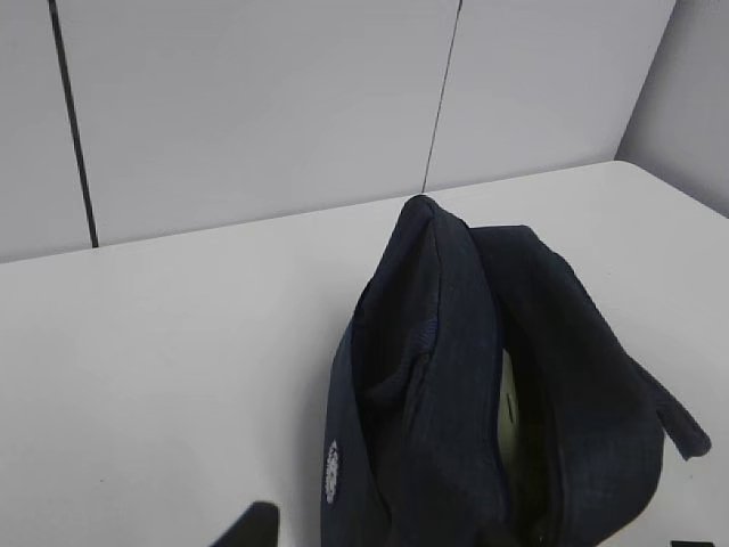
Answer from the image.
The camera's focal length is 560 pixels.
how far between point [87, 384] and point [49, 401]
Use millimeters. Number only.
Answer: 29
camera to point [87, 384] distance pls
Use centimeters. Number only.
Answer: 46
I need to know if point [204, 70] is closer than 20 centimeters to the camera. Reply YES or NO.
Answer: NO
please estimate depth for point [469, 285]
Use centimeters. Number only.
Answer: 30
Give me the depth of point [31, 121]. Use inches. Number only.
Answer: 20
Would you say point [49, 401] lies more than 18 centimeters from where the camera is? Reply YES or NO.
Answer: YES
